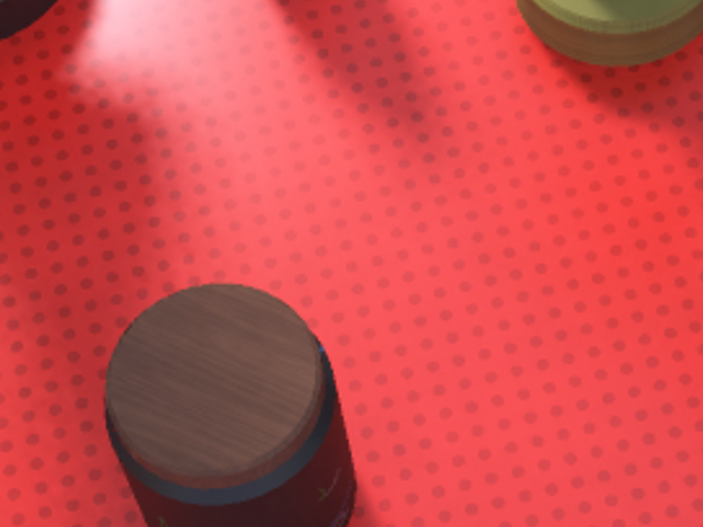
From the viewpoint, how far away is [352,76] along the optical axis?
3.511ft

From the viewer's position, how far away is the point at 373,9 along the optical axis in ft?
3.57

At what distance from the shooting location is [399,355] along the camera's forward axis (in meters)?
1.00

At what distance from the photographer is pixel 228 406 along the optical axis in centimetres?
86.2

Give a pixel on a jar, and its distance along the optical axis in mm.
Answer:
[231, 435], 856 mm

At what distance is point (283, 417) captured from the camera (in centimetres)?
85.7

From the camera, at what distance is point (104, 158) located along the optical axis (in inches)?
41.73
